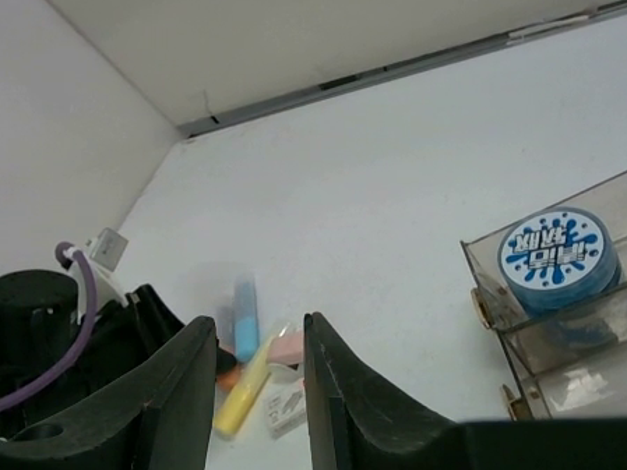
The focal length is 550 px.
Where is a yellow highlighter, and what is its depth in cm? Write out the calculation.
Location: (231, 416)
Endpoints: (219, 434), (283, 327)
Size in pixels = √((283 − 219)² + (434 − 327)²) = 125 px
True size ≈ 11.6 cm
Depth = focal length × true size / size in pixels = 550 × 11.6 / 125 = 51.0 cm
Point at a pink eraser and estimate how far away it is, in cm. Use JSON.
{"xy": [286, 347], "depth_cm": 46.8}
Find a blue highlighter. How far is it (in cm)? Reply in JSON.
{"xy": [246, 336], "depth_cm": 54.1}
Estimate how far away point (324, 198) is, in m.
0.627
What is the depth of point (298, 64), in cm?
79.2
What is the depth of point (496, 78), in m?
0.575
